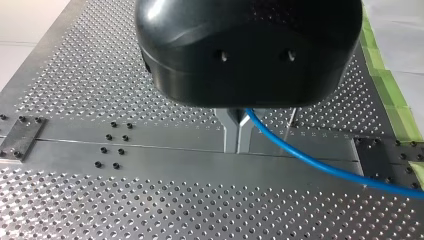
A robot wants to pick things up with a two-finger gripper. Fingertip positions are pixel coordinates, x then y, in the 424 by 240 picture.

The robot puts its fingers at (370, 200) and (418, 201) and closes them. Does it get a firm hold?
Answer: No

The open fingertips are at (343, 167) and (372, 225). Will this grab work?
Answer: Yes

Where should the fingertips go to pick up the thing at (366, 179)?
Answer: [[331, 189], [416, 197]]

